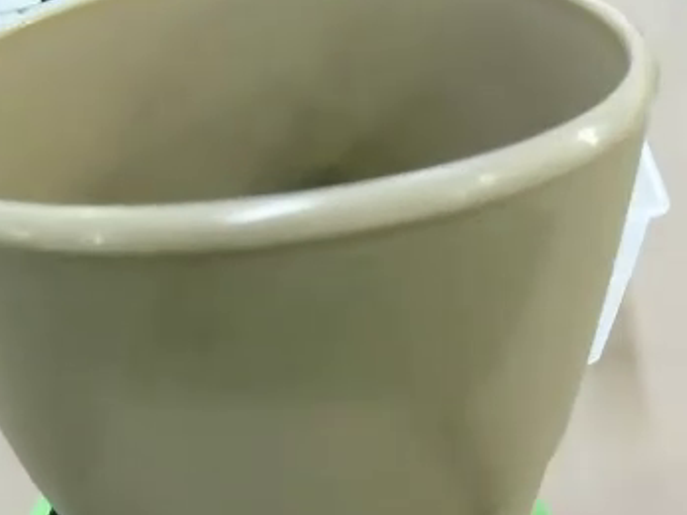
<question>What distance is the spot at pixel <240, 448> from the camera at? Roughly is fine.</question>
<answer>6 centimetres</answer>
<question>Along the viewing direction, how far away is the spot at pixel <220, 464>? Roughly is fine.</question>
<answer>6 centimetres</answer>
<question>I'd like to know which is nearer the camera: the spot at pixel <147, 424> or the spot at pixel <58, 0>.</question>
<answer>The spot at pixel <147, 424></answer>
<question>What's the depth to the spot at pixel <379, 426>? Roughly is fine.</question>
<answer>6 centimetres</answer>
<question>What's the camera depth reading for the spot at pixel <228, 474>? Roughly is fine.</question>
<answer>6 centimetres</answer>
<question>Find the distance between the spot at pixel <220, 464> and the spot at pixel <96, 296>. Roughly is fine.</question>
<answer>2 centimetres</answer>
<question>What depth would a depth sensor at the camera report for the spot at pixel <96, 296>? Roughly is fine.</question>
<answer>5 centimetres</answer>
